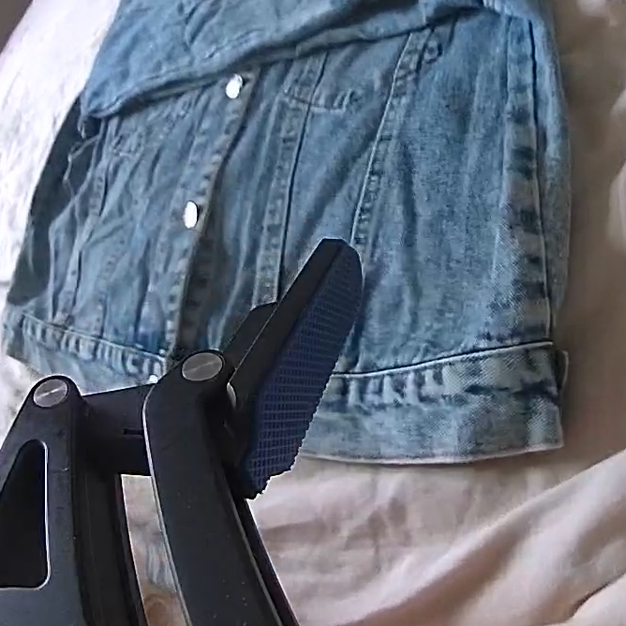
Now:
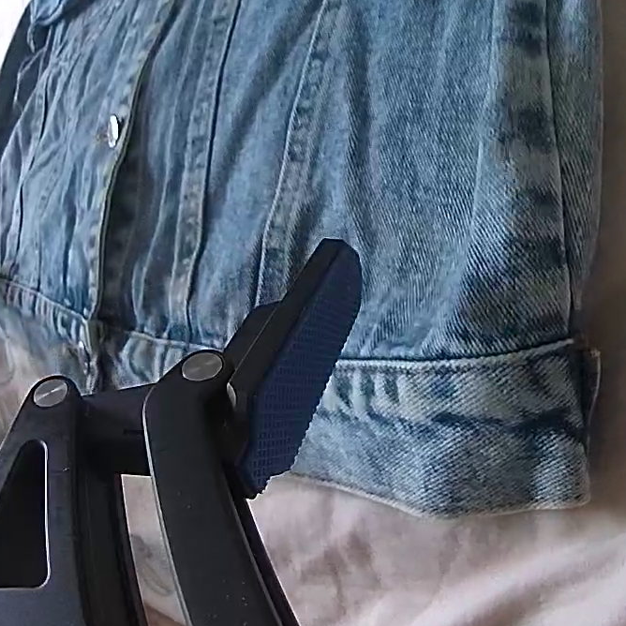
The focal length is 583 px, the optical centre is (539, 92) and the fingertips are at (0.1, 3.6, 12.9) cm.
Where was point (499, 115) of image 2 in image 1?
[508, 212]
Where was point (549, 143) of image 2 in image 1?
[538, 230]
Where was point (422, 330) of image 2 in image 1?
[457, 342]
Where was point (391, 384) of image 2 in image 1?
[438, 373]
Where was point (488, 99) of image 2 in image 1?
[501, 204]
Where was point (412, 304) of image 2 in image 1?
[449, 330]
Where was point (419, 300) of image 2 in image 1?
[453, 328]
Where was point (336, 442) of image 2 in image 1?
[389, 426]
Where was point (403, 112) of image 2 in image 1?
[441, 213]
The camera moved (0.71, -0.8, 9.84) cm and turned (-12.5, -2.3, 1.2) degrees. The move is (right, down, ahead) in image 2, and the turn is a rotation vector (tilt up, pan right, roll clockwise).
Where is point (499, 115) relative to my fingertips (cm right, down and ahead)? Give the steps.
In image 1: (508, 212)
Lens distortion: small
Corrected for the turn = (508, 212) rotated by (12.5, 2.3, -1.2) degrees = (533, 83)
Shift in x = 533 - 499 = 34 px
Pixels from centre = 533 - 539 = -6 px
Depth = (focal length · move right - pixels from centre · move ahead) / shift = (583 · 0.71 - (-6) · 9.84) / 34 = (413.93 - (-59.04)) / 34 = 472.97 / 34 = 13.9 cm
Right of the camera = (x - centre x) · depth / focal length = (499 - 539) · 13.9 / 583 = -1.0 cm
Down from the camera = (y - centre y) · depth / focal length = (115 - 92) · 13.9 / 583 = 0.5 cm
From the fingertips = (right, down, depth) - fingertips = (-1.0, 0.5, 13.9) - (0.1, 3.6, 12.9) = (-1.1, -3.1, 1.0) cm
Between the fingers? no
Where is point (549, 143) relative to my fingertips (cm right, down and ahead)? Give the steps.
In image 1: (538, 230)
Lens distortion: too large to triangulate
Depth ≈ 13.7 cm
Right of the camera = (x - centre x) · depth / focal length = (549 - 539) · 13.7 / 583 = 0.2 cm
Down from the camera = (y - centre y) · depth / focal length = (143 - 92) · 13.7 / 583 = 1.2 cm
From the fingertips = (right, down, depth) - fingertips = (0.2, 1.2, 13.7) - (0.1, 3.6, 12.9) = (0.1, -2.4, 0.8) cm
Between the fingers? no
